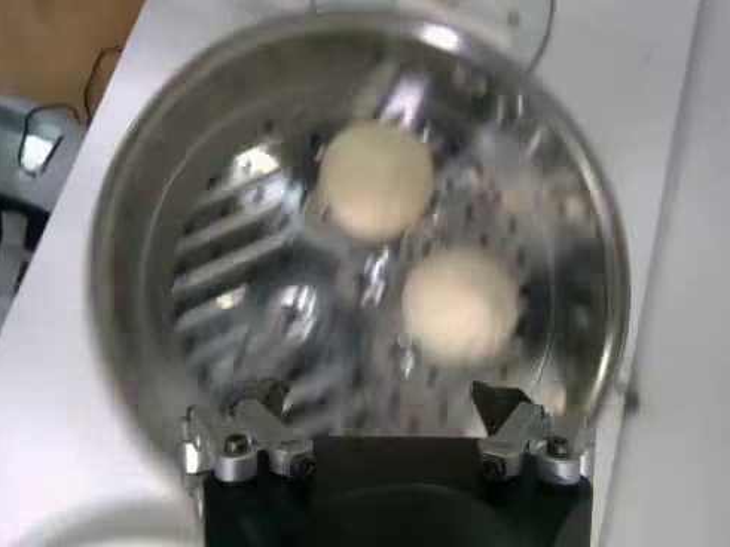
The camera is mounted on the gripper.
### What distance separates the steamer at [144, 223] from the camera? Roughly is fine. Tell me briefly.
29 cm or so.

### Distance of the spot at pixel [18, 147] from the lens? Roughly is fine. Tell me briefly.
Somewhere near 100 cm.

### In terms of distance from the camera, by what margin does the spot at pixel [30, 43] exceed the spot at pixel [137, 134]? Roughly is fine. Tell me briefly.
About 94 cm.

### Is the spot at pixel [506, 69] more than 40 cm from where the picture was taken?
No

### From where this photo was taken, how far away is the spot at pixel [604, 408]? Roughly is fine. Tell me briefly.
27 cm from the camera.

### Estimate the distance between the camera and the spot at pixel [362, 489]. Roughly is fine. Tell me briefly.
13 cm from the camera.

